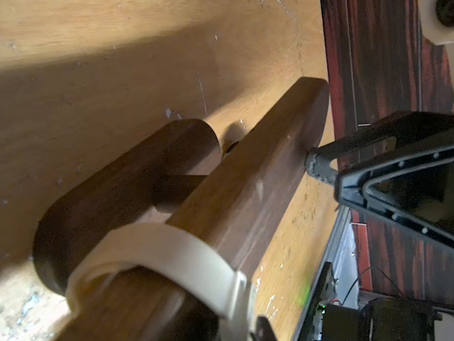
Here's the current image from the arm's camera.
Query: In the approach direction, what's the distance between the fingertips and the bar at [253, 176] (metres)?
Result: About 0.041 metres
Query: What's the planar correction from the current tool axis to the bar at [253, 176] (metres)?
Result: Right by 0.010 metres, then up by 0.029 metres
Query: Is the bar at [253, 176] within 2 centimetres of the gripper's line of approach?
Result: No
